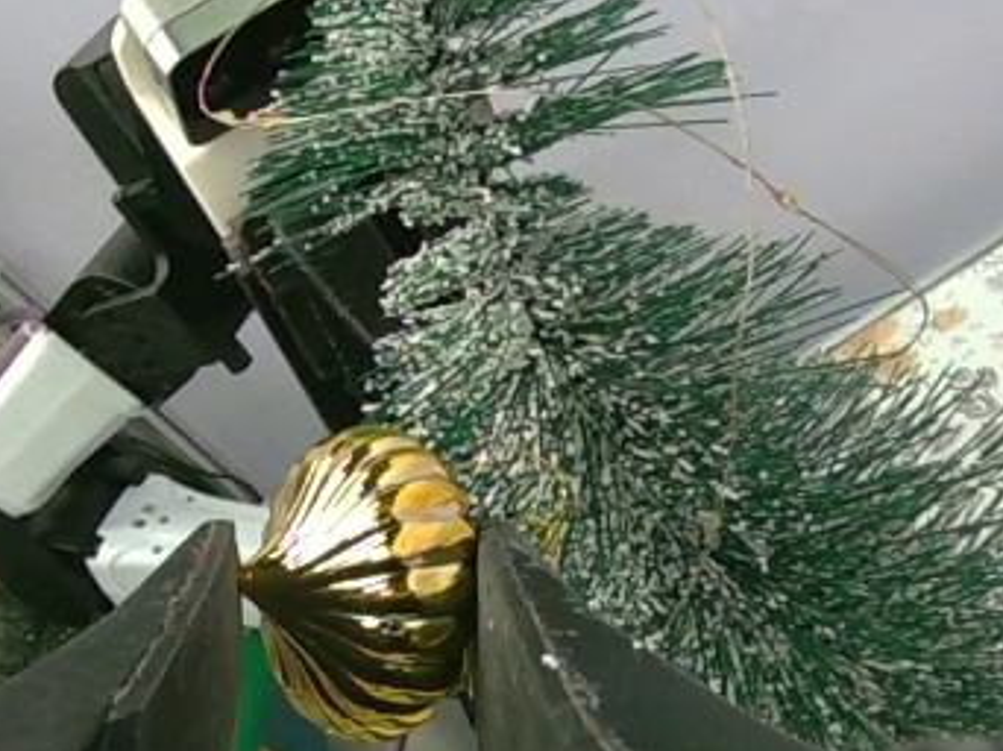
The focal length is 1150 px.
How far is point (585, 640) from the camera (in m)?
0.100
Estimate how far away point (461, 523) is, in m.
0.139
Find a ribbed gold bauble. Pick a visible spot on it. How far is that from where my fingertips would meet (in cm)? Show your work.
Where the fingertips would meet: pixel (349, 552), depth: about 14.9 cm
Ribbed gold bauble: pixel (359, 602), depth: about 13.4 cm
Forward = object depth - fingertip depth = 13.4 - 14.9 = -1.5 cm
Right of the fingertips: about 0.1 cm
Down from the fingertips: about 0.4 cm
Total distance = sqrt(forward^2 + right^2 + down^2) = sqrt((-1.5)^2 + 0.1^2 + 0.4^2) = 1.6 cm
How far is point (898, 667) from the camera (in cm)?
19.5
